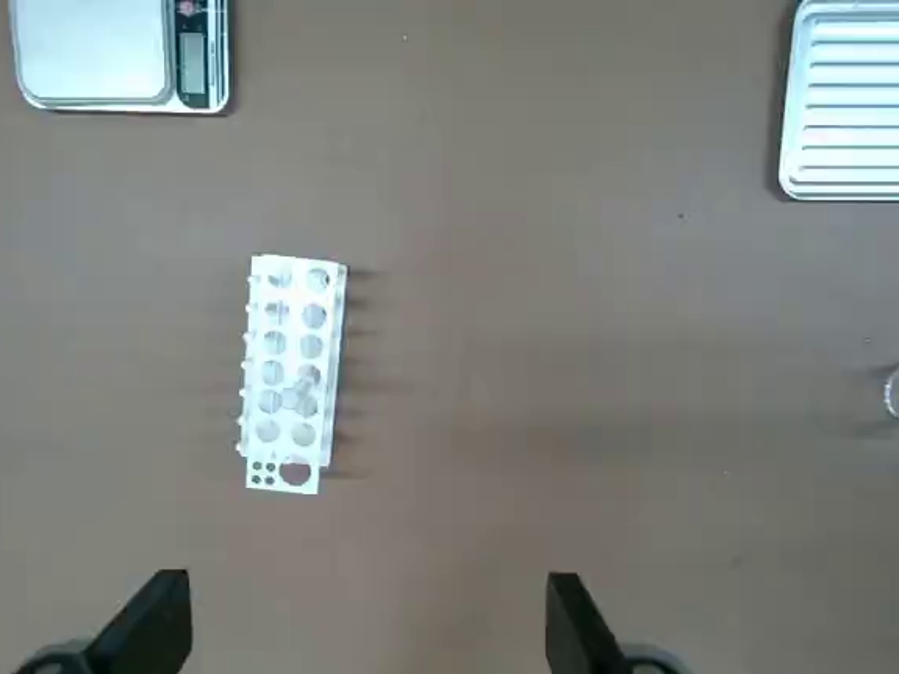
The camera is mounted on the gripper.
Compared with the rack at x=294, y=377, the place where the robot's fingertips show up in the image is lower.
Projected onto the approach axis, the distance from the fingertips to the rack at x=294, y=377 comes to 0.412 m.
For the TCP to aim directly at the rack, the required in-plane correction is 0.101 m left and 0.004 m up.
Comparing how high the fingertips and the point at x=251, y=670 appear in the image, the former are higher.
